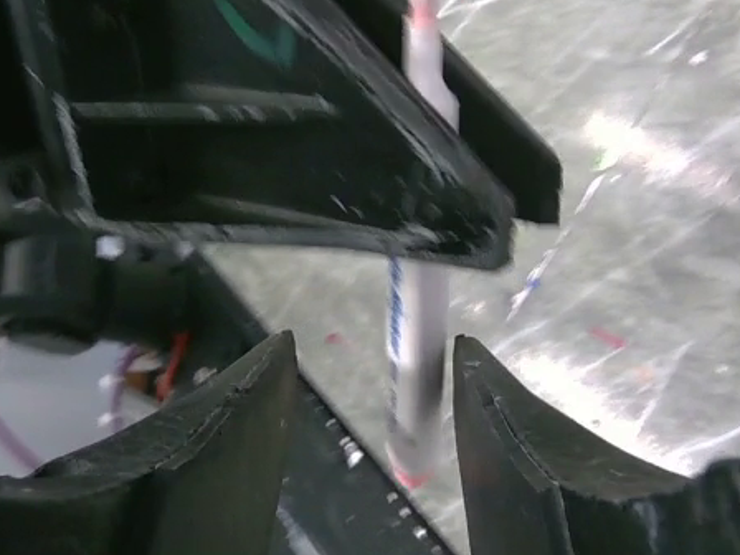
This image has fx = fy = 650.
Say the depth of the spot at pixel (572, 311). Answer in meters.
Its depth is about 0.298 metres.

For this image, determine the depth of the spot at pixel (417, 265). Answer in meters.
Its depth is about 0.122 metres.

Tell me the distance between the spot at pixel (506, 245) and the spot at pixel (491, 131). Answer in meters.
It's about 0.021 metres.

